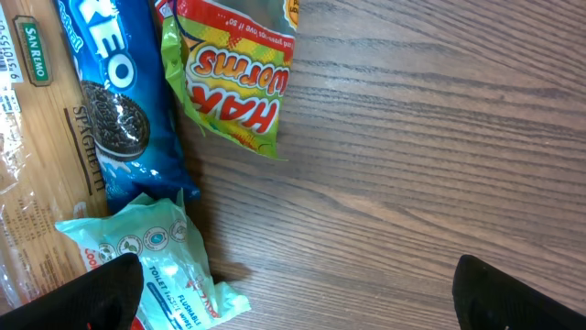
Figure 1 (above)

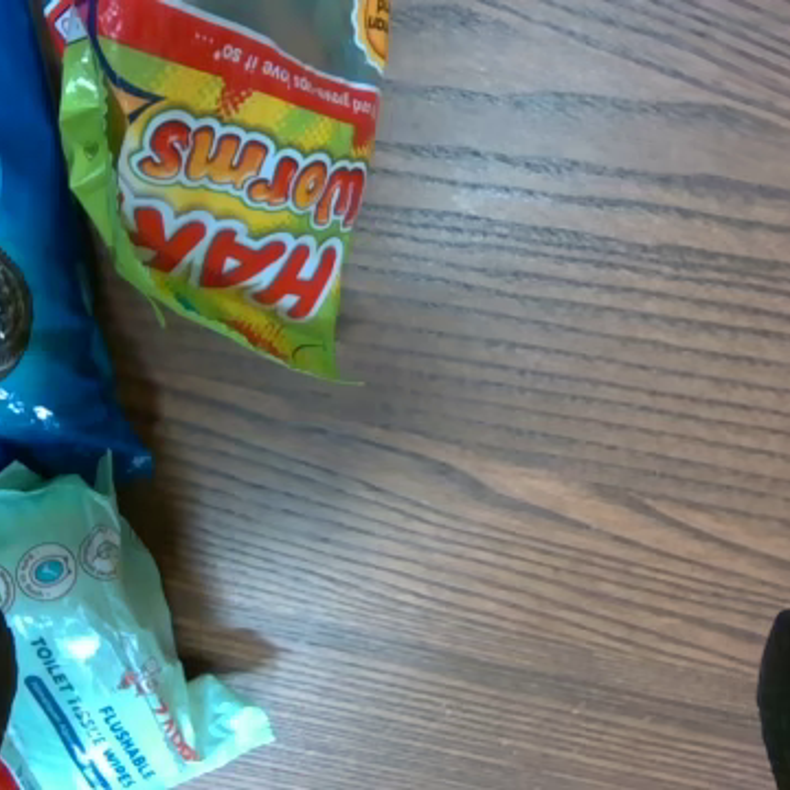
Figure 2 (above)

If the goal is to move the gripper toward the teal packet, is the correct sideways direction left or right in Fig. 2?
left
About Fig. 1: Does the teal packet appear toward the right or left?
left
